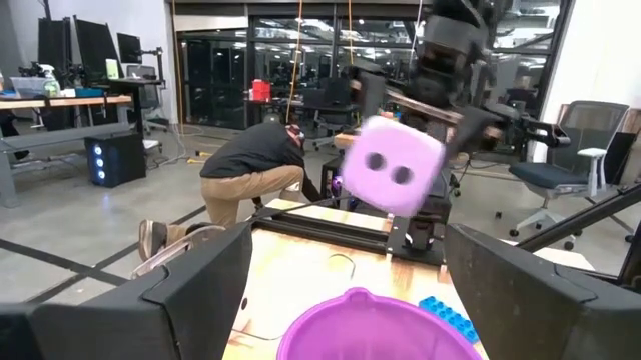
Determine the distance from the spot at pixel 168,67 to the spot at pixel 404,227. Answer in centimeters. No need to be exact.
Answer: Estimated: 533cm.
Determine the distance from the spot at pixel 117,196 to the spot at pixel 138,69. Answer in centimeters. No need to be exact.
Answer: Estimated: 162cm.
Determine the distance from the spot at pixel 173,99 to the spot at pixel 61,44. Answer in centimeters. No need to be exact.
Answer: Estimated: 203cm.
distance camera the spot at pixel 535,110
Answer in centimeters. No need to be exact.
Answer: Looks like 379cm.
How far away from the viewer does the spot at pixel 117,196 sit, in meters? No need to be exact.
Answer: It's about 2.96m away.
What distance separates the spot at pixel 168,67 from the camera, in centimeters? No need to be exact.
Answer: Close to 500cm.
